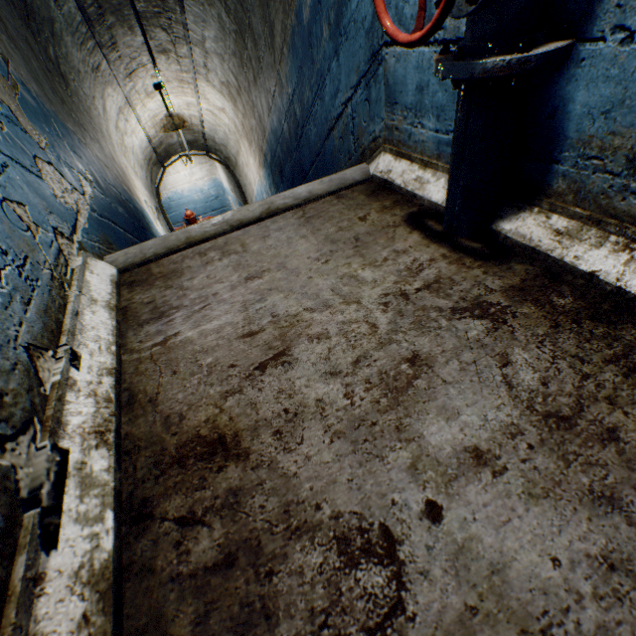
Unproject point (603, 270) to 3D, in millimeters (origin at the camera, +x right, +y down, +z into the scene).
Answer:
(905, -149, 1007)

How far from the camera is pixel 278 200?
6.25 ft

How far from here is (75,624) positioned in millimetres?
565

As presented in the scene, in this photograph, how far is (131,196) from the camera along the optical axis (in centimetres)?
371

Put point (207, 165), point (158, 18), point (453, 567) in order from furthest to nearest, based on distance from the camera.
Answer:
point (207, 165) > point (158, 18) > point (453, 567)

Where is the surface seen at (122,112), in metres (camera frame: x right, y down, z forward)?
(-2.44, -2.57, 3.98)

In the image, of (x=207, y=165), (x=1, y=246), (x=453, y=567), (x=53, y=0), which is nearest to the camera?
(x=453, y=567)

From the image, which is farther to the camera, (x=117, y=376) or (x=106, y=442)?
(x=117, y=376)

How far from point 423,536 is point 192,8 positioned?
4.42m

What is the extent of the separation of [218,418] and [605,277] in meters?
1.27

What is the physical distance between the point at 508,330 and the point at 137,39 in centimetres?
447

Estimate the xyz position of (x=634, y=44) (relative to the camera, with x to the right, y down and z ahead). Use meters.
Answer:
(0.80, -0.69, 0.80)

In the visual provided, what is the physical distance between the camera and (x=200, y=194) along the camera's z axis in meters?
9.54

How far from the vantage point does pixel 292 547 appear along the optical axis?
2.18 ft

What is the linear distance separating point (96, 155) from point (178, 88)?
2086 mm

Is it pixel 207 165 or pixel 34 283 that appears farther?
pixel 207 165

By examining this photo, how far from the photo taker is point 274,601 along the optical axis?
61 cm

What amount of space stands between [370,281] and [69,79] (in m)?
3.53

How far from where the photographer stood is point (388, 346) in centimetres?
100

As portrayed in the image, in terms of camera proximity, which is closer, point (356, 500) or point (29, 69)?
point (356, 500)

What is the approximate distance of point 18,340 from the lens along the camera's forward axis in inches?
33.0

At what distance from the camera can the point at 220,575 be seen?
651 mm

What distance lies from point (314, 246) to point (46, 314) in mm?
1031
